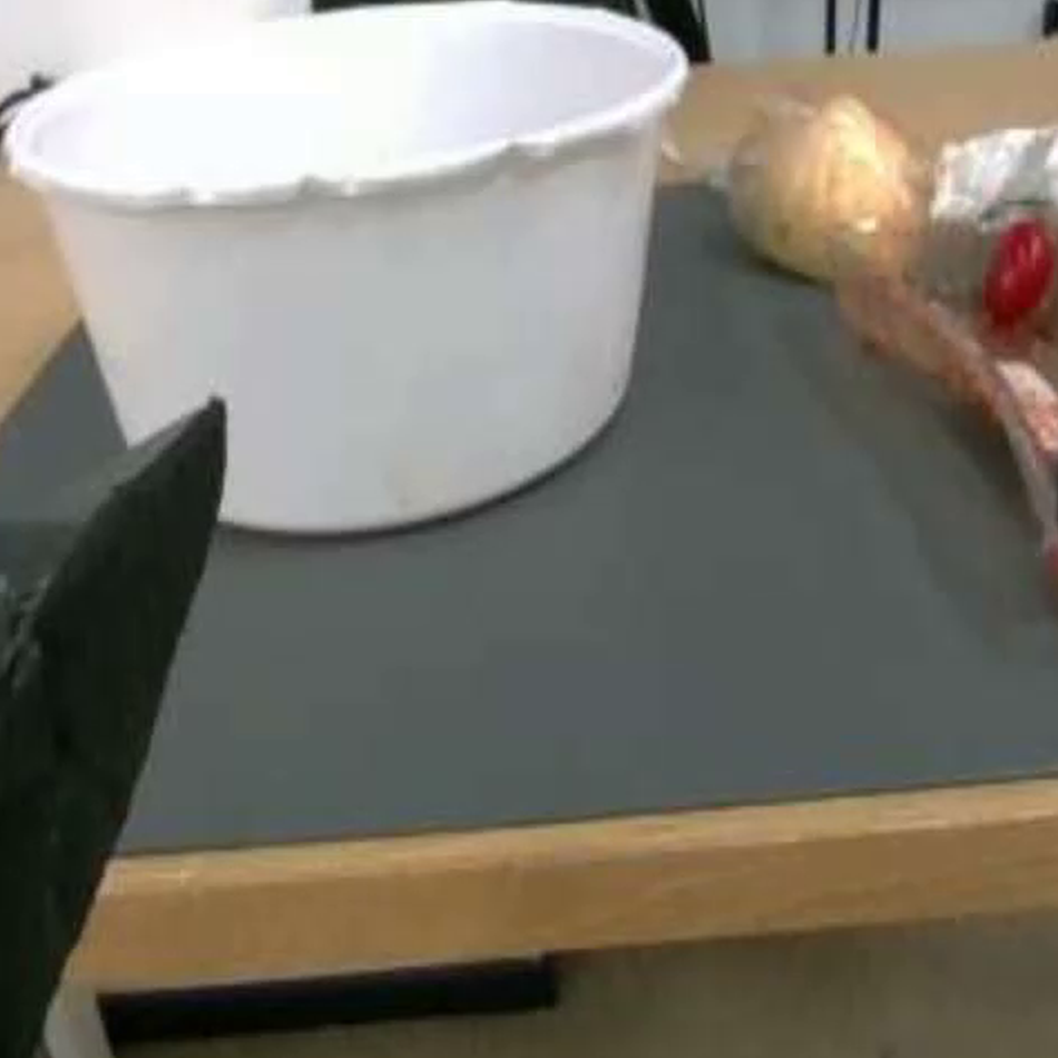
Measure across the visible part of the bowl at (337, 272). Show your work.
Actual size ≈ 18.5 cm
Edge pixels: (86, 328), (653, 202)
Size in pixels = sqrt((653 - 86)^2 + (328 - 202)^2) = 581 px
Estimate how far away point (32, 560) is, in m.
0.093
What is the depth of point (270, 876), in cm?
25.1
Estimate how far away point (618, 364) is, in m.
0.377
